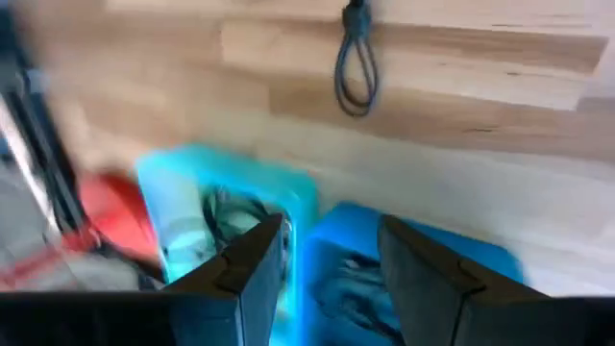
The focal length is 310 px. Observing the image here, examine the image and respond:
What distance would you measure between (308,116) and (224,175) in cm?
9.3

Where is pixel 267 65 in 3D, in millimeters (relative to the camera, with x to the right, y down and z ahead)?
(-38, -99, 279)

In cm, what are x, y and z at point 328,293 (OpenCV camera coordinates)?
(2.2, 14.1, 37.4)

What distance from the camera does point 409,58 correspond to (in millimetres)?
226

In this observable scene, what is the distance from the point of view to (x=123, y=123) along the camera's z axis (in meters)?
0.407

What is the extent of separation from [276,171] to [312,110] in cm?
7.4

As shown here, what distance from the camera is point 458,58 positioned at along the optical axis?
0.698 feet

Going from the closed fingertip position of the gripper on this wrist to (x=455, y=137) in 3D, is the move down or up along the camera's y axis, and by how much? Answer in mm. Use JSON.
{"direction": "up", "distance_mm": 48}

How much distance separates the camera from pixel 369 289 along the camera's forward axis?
34.2 centimetres

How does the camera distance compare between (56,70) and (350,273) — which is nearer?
(350,273)

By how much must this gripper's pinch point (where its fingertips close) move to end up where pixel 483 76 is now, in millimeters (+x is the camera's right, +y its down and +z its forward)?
(109, -87, 102)

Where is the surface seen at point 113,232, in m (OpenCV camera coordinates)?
(-0.316, 0.090, 0.499)

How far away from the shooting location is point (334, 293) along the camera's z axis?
1.207 ft

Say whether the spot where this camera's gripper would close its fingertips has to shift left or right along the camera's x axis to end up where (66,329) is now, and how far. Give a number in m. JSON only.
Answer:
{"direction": "left", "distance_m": 0.037}

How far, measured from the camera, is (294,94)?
280 millimetres

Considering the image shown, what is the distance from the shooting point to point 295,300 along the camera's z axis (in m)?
0.322

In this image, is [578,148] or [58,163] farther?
[58,163]

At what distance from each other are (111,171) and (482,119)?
49.5 cm

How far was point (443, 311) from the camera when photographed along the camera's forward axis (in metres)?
0.067

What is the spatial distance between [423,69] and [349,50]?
0.058 meters

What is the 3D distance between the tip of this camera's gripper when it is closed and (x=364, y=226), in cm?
16.8

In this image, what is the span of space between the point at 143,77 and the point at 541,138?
38.7cm

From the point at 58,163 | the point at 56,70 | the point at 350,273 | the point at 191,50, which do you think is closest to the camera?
the point at 191,50

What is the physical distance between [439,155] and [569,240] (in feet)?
0.383

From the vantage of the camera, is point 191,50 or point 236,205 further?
point 236,205

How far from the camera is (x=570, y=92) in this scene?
19.5 cm

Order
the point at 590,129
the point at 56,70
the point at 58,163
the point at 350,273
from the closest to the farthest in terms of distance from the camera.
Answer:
the point at 590,129 < the point at 350,273 < the point at 56,70 < the point at 58,163
